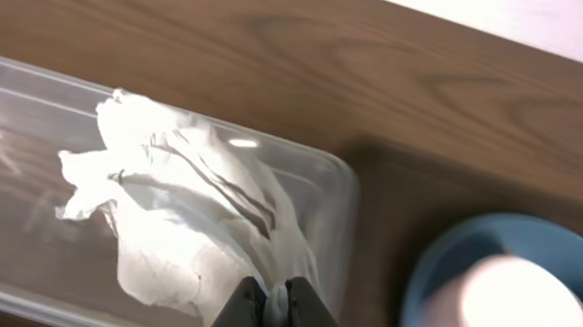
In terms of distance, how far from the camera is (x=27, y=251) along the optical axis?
0.276 m

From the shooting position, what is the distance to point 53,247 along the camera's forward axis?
280mm

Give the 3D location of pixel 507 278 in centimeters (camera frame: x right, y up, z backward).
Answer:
(12.8, -6.8, -23.8)

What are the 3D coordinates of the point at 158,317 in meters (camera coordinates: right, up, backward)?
(-0.094, -0.109, -0.273)

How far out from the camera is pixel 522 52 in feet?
1.490

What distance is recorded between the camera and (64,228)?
0.942ft

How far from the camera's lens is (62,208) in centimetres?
29.3

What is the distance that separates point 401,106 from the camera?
0.395 m

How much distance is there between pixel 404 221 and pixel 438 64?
0.618 ft

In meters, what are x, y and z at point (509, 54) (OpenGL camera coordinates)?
(0.245, 0.123, -0.450)

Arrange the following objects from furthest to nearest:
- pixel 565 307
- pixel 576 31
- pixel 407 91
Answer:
pixel 576 31
pixel 407 91
pixel 565 307

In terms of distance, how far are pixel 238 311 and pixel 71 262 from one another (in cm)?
25.9

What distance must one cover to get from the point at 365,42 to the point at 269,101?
0.134 m

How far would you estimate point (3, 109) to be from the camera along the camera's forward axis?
287 mm

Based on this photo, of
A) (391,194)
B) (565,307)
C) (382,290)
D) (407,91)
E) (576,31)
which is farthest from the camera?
(576,31)

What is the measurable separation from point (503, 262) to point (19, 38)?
439 millimetres

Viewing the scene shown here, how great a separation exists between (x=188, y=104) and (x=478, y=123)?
11.24 inches

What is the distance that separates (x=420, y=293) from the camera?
27.3cm

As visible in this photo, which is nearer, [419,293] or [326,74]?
[419,293]

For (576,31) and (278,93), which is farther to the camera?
(576,31)

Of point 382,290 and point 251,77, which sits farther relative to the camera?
point 251,77

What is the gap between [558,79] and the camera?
17.52 inches

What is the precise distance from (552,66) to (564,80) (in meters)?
0.020
